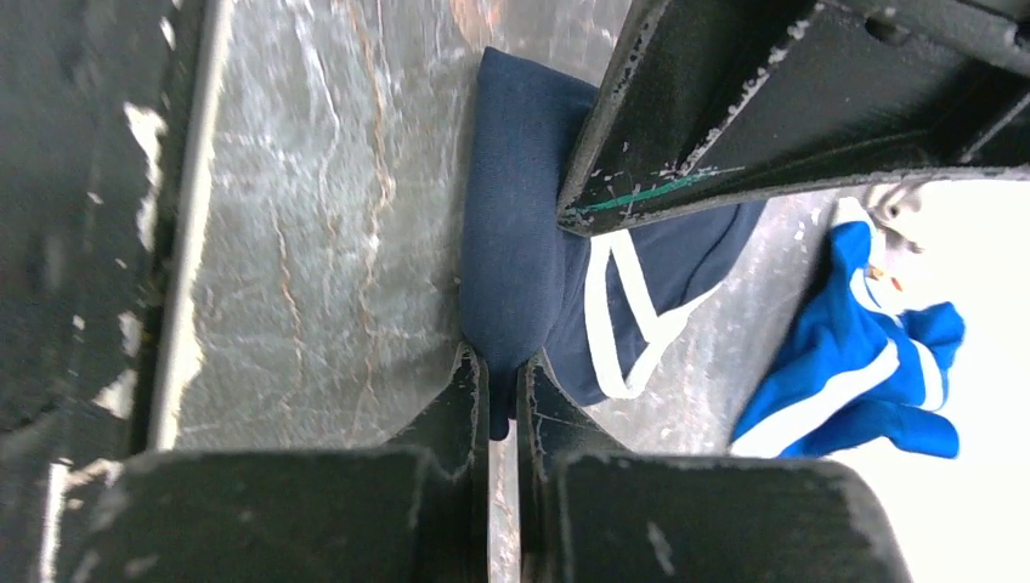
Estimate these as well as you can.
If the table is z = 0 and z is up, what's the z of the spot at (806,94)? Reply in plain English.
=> Its height is 7.3 cm.
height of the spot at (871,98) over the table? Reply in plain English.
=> It's 8.2 cm up.
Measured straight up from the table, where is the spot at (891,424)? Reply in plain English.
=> It's 7.1 cm up.
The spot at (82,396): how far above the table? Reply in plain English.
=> It's 0.0 cm up.
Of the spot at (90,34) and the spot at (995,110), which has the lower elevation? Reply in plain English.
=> The spot at (90,34) is lower.
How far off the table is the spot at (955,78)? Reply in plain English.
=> Its height is 9.2 cm.
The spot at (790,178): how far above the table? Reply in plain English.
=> Its height is 7.0 cm.
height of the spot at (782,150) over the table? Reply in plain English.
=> Its height is 6.8 cm.
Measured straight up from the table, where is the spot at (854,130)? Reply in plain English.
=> Its height is 7.9 cm.
